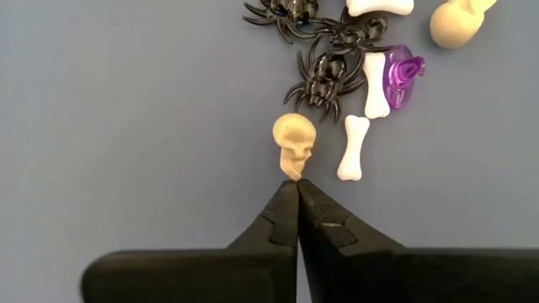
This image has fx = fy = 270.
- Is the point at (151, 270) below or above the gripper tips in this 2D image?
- Below
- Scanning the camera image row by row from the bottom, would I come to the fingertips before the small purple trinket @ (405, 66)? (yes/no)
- Yes
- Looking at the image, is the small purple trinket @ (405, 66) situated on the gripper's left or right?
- Right
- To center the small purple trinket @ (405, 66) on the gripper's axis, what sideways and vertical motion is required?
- Right by 40 millimetres; up by 50 millimetres
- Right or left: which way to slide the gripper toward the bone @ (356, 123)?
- Right
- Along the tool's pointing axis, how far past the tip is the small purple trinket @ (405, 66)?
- 9 millimetres
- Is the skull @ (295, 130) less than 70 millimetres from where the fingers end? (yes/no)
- Yes
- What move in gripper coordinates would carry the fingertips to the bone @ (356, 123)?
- Right by 23 millimetres; up by 30 millimetres; forward by 6 millimetres
